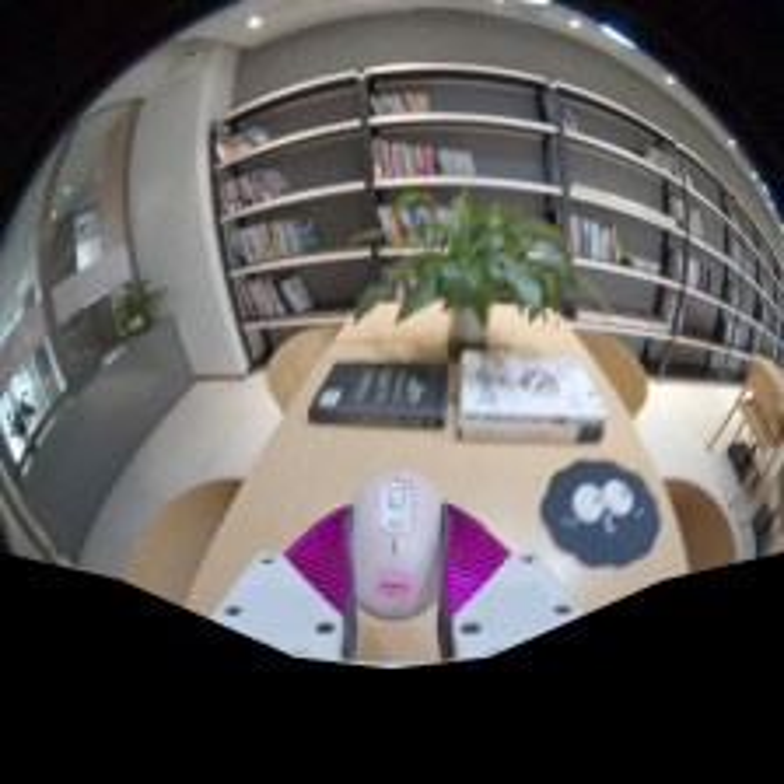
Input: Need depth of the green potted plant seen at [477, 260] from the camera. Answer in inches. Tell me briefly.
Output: Maybe 19.3 inches.
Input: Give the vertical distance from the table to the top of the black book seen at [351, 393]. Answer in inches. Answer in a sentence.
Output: Its top is 1.2 inches up.
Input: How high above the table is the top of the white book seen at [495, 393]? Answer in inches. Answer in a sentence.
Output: Its top is 2.1 inches up.
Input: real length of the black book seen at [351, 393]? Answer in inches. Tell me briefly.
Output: Around 9.3 inches long.
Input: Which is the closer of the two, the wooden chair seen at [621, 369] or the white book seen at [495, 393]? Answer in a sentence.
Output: I'd say the white book.
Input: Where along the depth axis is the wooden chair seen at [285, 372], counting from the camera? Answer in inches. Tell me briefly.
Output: About 33.4 inches.
